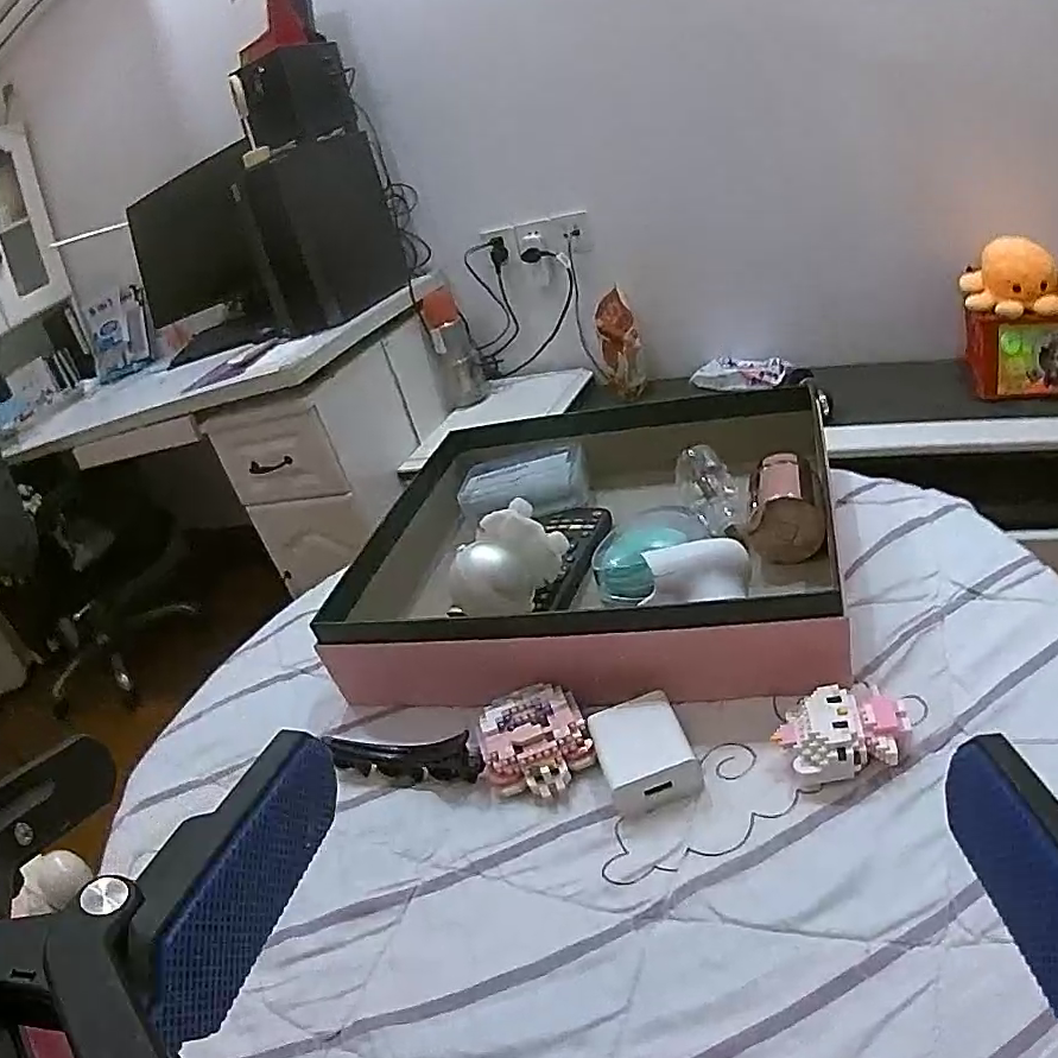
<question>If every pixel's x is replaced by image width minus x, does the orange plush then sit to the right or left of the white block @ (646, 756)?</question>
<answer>Left.</answer>
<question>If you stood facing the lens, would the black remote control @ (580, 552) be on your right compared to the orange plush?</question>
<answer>Yes.</answer>
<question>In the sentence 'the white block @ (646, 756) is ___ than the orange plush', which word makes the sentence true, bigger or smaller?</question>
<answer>Smaller.</answer>
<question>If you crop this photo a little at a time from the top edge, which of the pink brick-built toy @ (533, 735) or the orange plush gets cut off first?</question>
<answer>The orange plush.</answer>
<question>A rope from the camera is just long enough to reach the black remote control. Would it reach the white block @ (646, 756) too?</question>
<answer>Yes.</answer>
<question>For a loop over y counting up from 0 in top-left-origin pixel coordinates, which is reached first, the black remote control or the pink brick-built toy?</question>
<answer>The black remote control.</answer>
